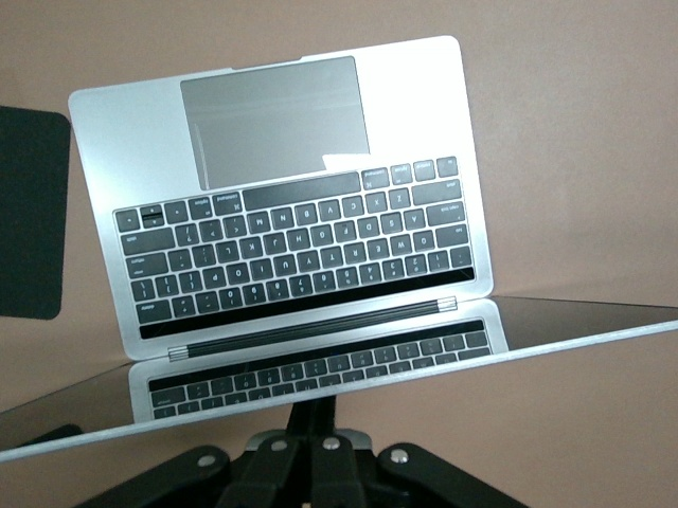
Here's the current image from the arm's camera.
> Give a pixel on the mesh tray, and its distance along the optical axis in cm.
not visible
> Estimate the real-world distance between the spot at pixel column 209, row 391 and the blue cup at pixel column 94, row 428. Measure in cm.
no blue cup visible
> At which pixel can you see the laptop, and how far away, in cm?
column 286, row 201, 32 cm
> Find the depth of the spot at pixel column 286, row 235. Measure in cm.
~33 cm
